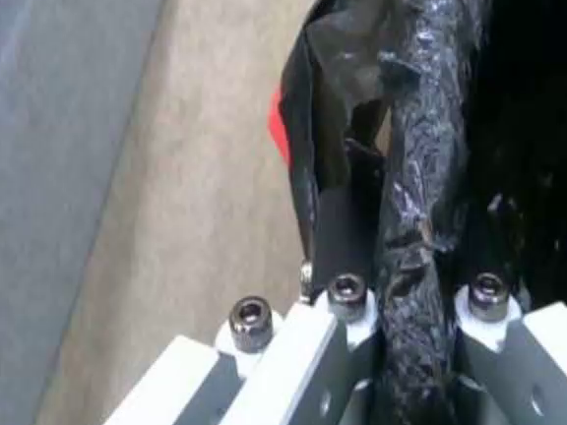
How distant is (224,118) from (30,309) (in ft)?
0.767

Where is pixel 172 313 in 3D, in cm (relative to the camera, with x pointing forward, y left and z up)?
(50.2, 10.7, -7.4)

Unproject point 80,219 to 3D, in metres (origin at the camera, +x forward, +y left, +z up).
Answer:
(0.524, 0.205, -0.005)

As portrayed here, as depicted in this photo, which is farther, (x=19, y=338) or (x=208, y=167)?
(x=208, y=167)

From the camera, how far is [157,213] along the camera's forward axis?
0.545 m

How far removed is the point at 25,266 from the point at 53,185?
60 millimetres

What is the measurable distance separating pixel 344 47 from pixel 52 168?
1.356 feet

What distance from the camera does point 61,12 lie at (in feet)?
1.526

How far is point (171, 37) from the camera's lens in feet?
2.041

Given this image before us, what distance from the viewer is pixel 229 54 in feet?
1.931

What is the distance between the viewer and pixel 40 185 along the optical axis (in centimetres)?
46.4

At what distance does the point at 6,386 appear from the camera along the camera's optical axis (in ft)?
1.504

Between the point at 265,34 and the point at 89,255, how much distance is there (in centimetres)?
26.9

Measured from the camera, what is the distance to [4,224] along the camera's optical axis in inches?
16.88

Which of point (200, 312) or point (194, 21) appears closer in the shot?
point (200, 312)

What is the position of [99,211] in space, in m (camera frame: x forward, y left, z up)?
(0.557, 0.197, 0.002)

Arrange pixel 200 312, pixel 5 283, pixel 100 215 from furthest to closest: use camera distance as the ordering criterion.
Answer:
1. pixel 100 215
2. pixel 200 312
3. pixel 5 283

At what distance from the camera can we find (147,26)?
61.4cm

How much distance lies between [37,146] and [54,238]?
72mm

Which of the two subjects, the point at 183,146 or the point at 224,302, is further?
the point at 183,146

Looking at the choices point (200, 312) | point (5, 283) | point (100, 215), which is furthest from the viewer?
point (100, 215)

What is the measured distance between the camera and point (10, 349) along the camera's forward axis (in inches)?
17.92

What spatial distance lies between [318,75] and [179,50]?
512 mm
